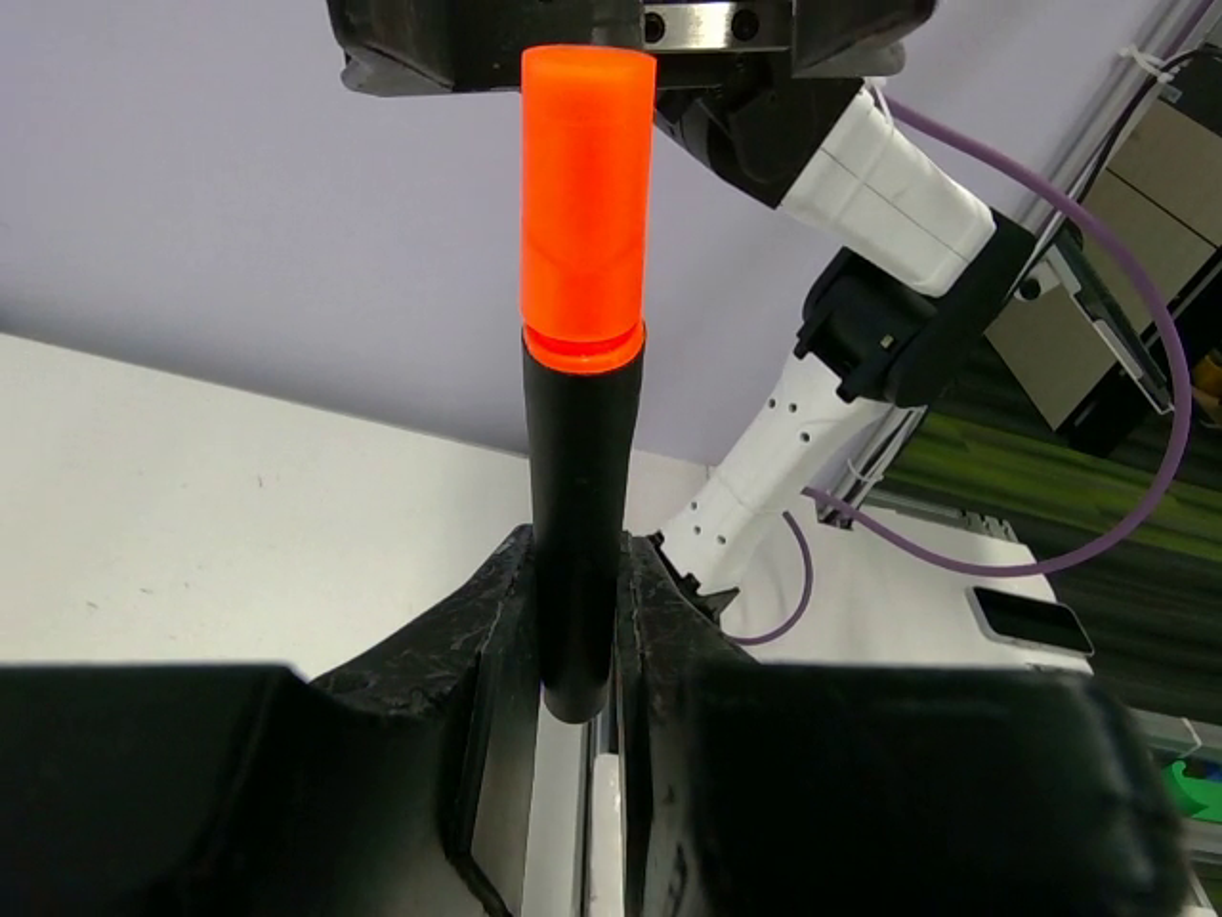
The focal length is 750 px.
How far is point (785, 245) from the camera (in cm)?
73.2
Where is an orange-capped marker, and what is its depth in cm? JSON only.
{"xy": [587, 96], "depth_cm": 7.9}
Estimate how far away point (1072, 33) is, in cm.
59.3
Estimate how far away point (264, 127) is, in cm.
66.6
